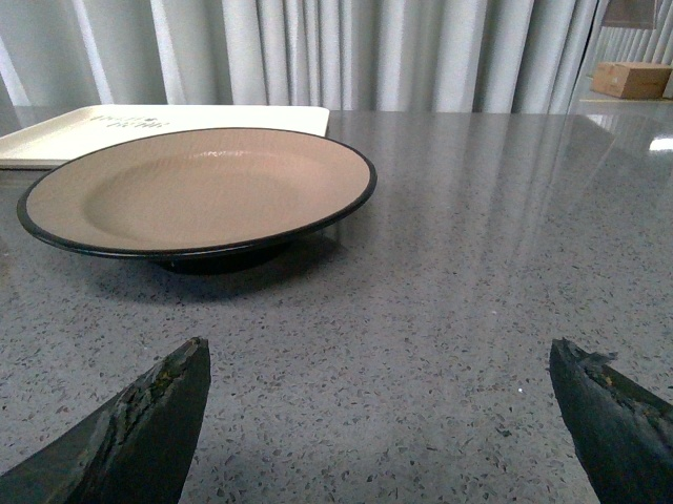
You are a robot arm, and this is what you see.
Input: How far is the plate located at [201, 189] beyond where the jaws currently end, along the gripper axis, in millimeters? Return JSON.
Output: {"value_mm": 238}
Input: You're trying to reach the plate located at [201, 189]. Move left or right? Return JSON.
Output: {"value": "left"}
